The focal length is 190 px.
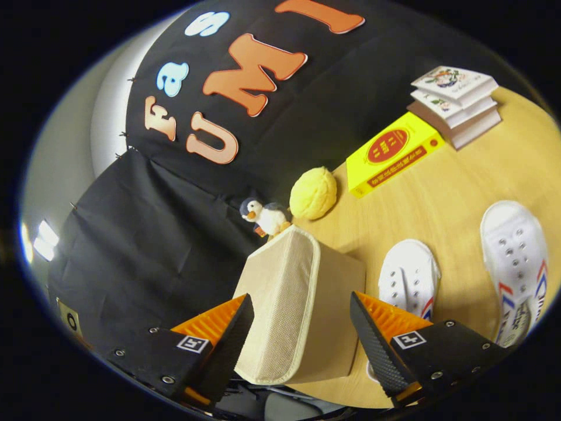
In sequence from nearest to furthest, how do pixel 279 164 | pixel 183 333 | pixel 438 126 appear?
pixel 183 333 → pixel 438 126 → pixel 279 164

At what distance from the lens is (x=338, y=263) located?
0.916 ft

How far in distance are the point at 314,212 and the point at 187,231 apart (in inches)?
32.71

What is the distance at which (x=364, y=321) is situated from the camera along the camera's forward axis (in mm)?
90

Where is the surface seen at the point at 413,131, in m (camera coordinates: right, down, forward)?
(0.314, -0.228, 0.346)

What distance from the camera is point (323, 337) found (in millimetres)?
189

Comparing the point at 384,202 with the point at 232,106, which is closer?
the point at 384,202

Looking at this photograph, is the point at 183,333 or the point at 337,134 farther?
the point at 337,134

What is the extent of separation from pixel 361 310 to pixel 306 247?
0.165 m

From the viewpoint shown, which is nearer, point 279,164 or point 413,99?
point 413,99

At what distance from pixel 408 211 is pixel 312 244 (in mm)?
202

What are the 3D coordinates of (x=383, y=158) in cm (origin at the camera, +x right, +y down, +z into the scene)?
(24.7, -14.8, 40.4)

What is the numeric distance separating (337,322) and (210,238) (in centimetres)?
104.0

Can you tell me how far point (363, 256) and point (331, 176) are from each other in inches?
12.24

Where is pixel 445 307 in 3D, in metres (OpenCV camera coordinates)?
(0.197, 0.135, 0.138)

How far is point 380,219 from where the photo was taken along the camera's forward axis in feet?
1.178

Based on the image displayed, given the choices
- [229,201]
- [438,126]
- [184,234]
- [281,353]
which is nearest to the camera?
[281,353]

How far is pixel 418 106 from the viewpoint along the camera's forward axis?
36.4cm

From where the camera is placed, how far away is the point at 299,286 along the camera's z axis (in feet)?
0.721

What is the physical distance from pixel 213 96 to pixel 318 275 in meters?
0.862

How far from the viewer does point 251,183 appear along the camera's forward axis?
1056mm

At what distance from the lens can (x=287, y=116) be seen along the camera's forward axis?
66.8cm

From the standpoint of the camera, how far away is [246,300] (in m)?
0.127
